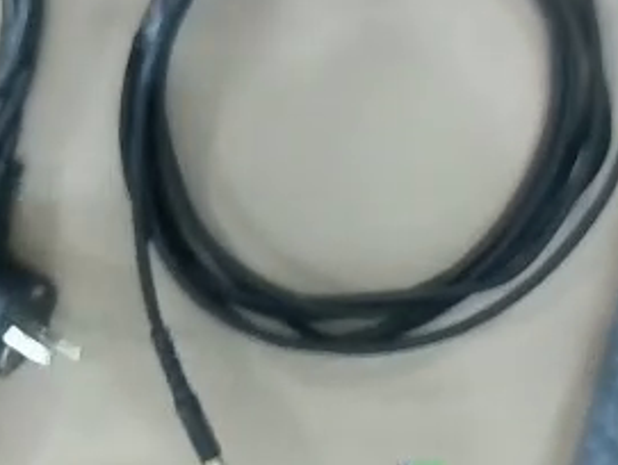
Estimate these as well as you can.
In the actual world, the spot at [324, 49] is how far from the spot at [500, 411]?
5.6 inches
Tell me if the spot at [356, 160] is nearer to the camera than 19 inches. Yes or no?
yes
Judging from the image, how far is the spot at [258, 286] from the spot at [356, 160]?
2.1 inches
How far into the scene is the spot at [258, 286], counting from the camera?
10.4 inches
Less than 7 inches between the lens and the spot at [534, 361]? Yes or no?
no
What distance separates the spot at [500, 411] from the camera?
11.5 inches
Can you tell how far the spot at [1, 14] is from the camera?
9.8 inches
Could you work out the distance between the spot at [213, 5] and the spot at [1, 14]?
2.7 inches
